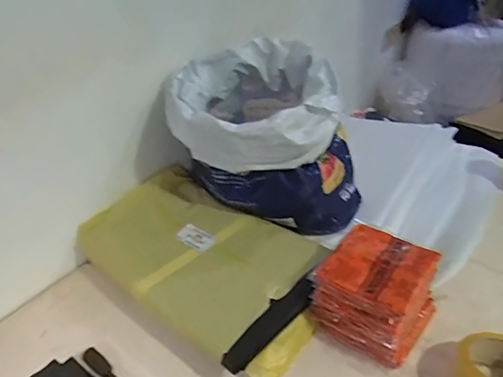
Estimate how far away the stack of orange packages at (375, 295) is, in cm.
64.2
